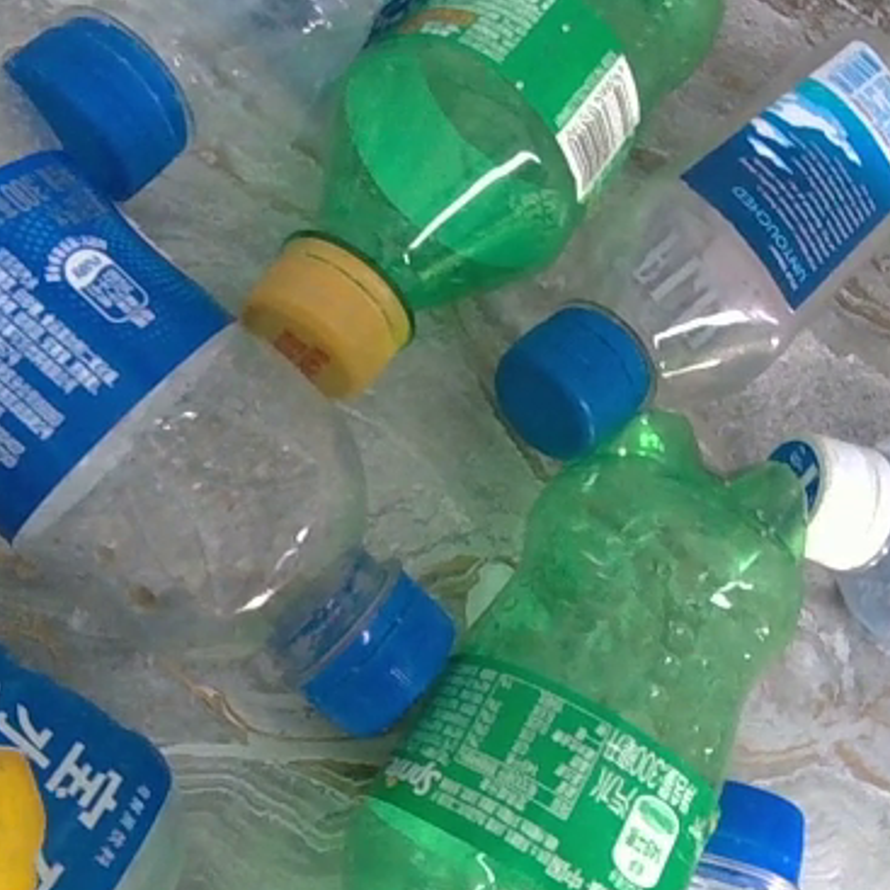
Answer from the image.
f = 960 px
If the wrist rolled 180 degrees so the camera is upside down, would the blue label at (18, 318) show up to the right or left of the green bottle at (529, 830)? -> right
If y increases upward from the bottom of the image, is the y of the blue label at (18, 318) minus the y of the green printed label at (525, 769) positive or negative? -> positive
To separate the green bottle at (529, 830) from the blue label at (18, 318) by inserting the gripper between them, on which side of the blue label at (18, 318) does it enter in the image, right or left? -> right
